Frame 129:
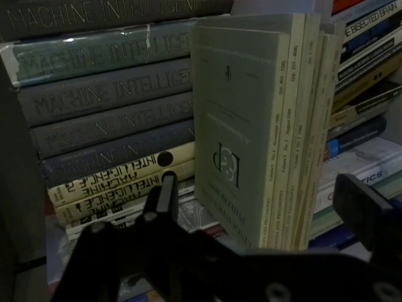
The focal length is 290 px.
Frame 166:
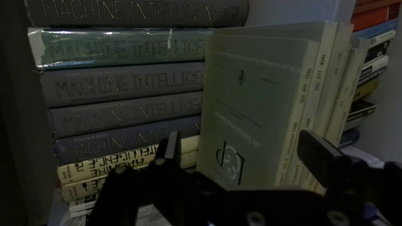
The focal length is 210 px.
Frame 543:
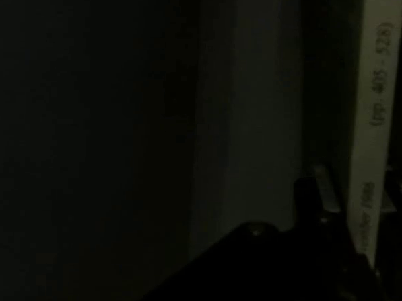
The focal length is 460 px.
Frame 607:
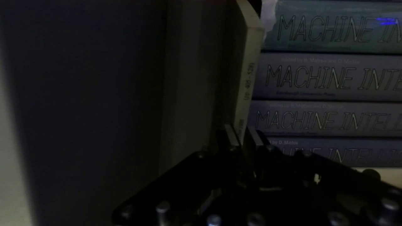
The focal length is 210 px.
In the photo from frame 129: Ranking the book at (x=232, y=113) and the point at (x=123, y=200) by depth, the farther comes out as the point at (x=123, y=200).
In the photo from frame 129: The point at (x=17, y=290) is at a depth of 47.2 centimetres.
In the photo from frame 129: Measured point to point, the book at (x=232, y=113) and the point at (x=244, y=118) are 2.4 centimetres apart.
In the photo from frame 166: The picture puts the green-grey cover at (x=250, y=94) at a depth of 20.9 centimetres.
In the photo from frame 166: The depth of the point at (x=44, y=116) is 39.2 centimetres.
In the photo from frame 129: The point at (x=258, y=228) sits 28.4 centimetres from the camera.
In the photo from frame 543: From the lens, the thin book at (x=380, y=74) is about 10.7 centimetres away.
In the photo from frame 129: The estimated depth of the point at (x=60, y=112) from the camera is 31.7 centimetres.
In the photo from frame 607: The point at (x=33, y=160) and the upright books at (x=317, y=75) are 20.6 centimetres apart.
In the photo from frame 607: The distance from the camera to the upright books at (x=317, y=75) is 19.0 centimetres.
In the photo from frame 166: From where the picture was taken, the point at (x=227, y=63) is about 24.7 centimetres away.
